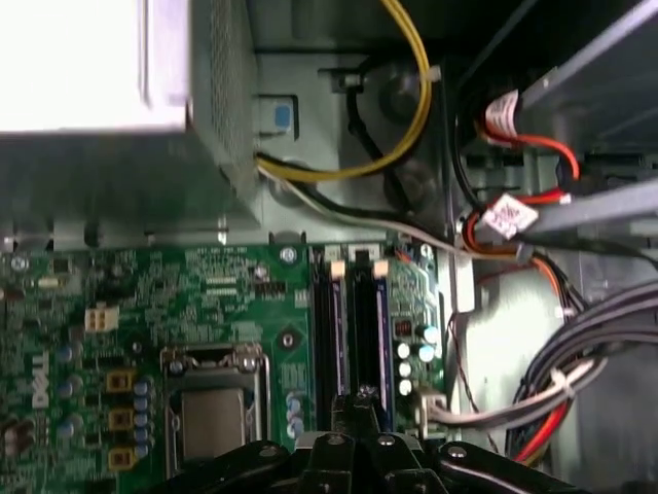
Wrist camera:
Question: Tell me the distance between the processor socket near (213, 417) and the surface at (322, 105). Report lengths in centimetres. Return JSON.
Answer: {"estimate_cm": 17.4}

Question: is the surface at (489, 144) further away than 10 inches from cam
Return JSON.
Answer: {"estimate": false}

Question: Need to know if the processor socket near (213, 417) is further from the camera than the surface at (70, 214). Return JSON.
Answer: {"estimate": true}

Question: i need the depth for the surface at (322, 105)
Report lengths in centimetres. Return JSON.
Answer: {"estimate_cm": 22.9}

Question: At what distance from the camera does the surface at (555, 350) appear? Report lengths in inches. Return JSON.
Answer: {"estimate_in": 6.7}

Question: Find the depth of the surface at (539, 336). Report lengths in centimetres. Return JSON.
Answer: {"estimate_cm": 23.6}

